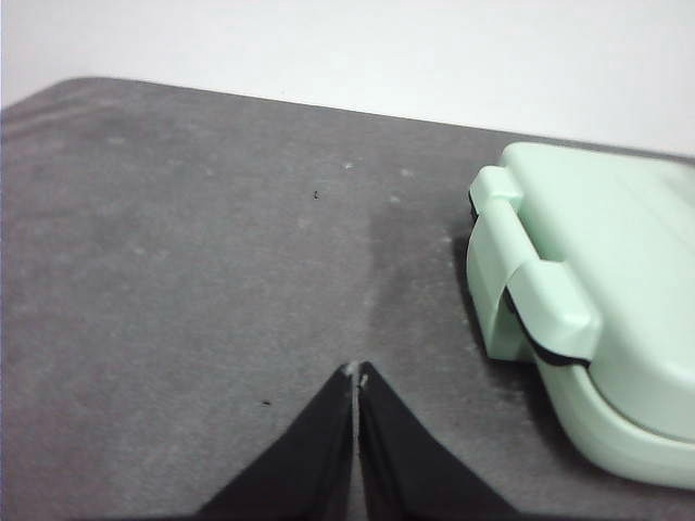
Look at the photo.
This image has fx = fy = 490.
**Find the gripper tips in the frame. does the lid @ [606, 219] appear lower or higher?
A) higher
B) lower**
A

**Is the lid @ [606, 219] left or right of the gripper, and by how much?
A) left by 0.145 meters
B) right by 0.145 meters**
B

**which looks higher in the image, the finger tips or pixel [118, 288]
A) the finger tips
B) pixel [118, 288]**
B

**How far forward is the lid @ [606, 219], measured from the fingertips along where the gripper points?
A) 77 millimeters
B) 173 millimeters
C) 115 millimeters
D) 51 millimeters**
B

